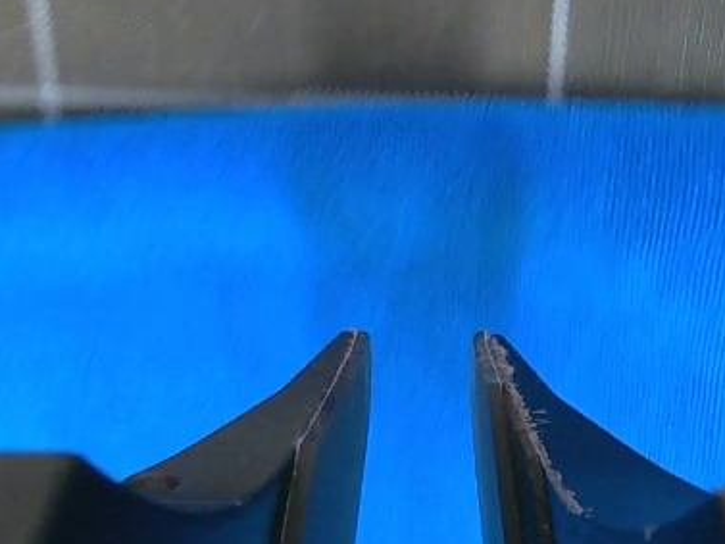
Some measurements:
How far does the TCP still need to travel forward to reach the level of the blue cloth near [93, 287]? About 0.024 m
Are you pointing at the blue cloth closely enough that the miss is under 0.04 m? No
